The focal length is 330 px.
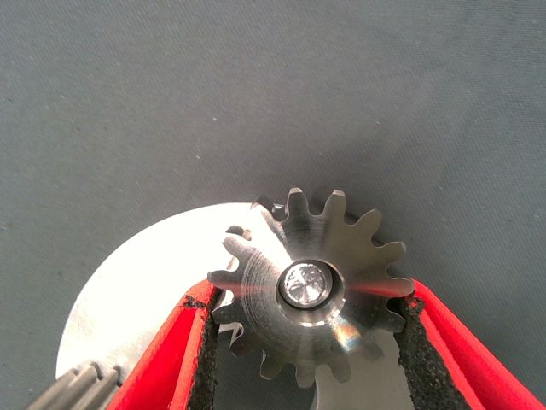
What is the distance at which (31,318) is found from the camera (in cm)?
10.9

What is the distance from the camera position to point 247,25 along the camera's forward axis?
111mm

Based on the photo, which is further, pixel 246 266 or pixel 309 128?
pixel 309 128

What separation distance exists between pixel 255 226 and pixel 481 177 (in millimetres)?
88

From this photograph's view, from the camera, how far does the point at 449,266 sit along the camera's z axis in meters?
0.115

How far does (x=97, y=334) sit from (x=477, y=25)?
167mm

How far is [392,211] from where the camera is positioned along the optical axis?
114mm

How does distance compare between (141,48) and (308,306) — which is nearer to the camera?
(308,306)

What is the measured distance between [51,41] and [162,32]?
1.42 inches

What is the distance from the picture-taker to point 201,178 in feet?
0.362

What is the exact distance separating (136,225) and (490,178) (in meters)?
0.125

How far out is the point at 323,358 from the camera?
78mm

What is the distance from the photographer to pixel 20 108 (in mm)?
106

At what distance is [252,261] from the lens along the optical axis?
0.255 feet

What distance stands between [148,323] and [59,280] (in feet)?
0.113

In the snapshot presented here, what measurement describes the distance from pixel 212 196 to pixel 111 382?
0.068 m

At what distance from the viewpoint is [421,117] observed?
0.115 metres

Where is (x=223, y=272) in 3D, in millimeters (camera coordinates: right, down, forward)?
(-13, 17, 78)

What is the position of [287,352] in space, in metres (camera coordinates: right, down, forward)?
(0.002, 0.036, 0.078)

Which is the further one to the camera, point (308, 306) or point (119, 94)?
point (119, 94)

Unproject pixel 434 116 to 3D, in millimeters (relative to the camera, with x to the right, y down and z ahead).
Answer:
(55, -30, 115)
